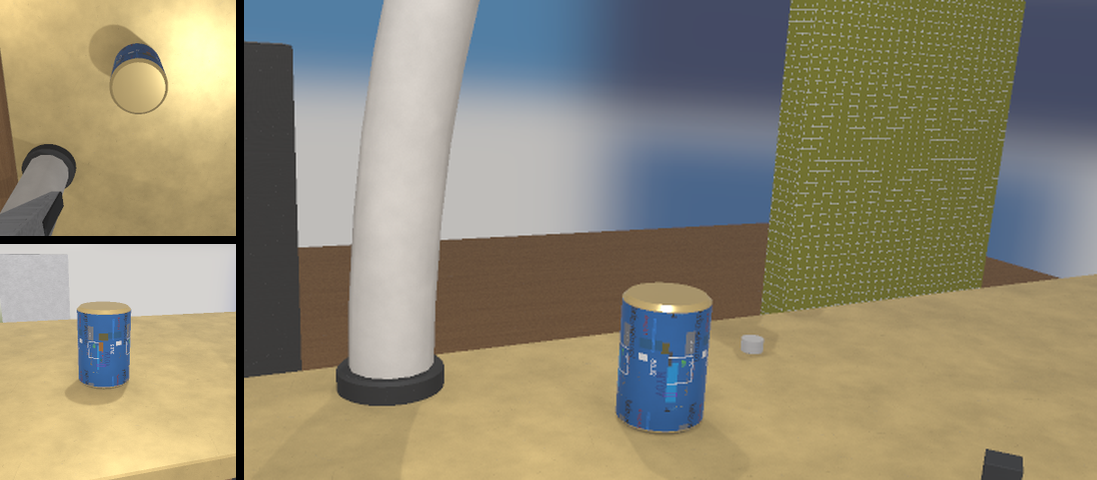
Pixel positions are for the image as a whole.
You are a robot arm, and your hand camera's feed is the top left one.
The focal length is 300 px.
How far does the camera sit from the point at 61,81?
48.4cm

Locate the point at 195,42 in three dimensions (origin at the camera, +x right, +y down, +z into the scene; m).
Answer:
(0.122, -0.118, 0.447)

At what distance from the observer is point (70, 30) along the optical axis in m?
0.451

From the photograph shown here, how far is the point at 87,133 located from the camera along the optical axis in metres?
0.521

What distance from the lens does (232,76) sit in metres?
0.466

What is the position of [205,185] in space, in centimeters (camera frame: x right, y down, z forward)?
(16.9, 12.9, 55.5)

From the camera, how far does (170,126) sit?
50.8 cm

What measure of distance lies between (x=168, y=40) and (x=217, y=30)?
0.077 metres

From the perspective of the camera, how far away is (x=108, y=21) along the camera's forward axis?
0.442 metres

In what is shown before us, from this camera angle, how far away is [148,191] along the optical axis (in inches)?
22.27

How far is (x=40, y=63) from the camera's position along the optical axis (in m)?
0.474
